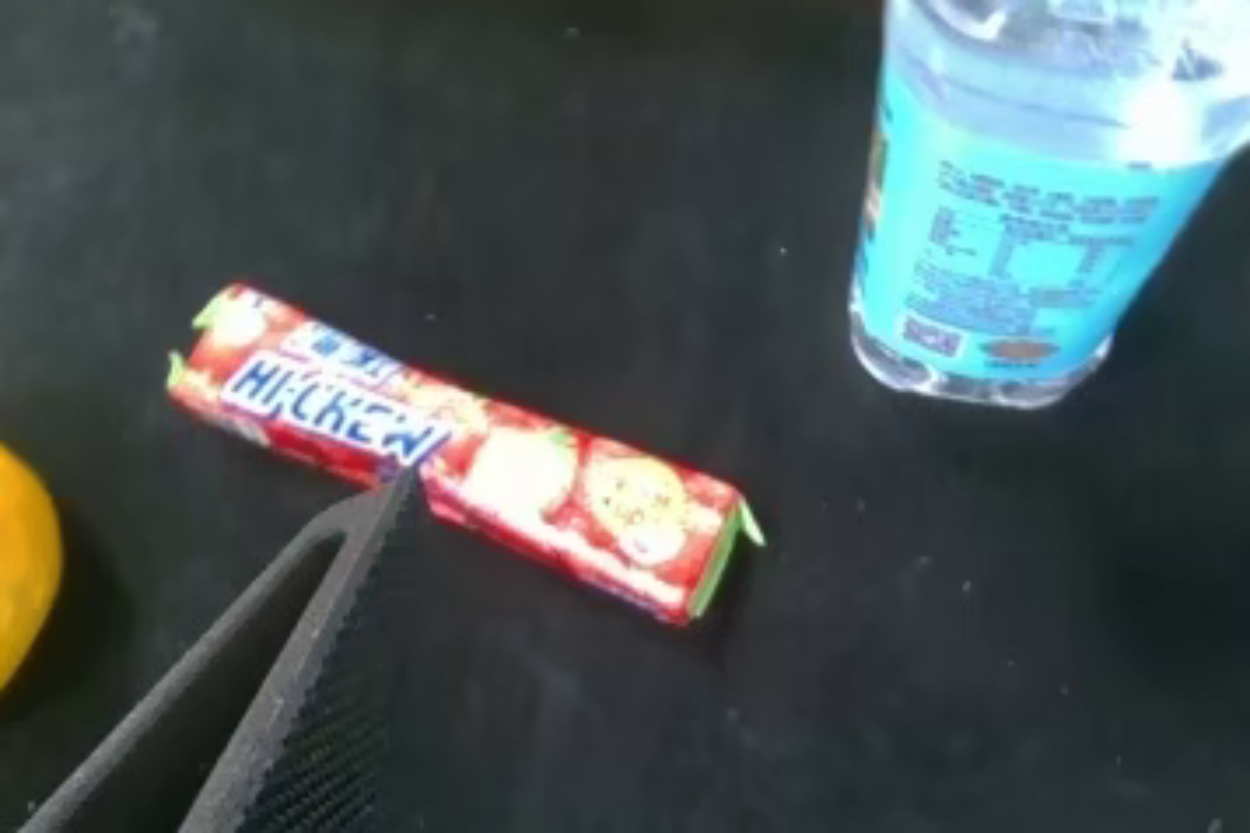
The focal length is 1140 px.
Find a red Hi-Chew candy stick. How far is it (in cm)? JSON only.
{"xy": [558, 491], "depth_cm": 23.6}
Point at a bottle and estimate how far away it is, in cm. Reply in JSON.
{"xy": [1097, 57], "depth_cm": 14.1}
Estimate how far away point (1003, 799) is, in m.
0.238
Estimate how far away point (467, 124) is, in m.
0.273
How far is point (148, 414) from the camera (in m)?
0.261
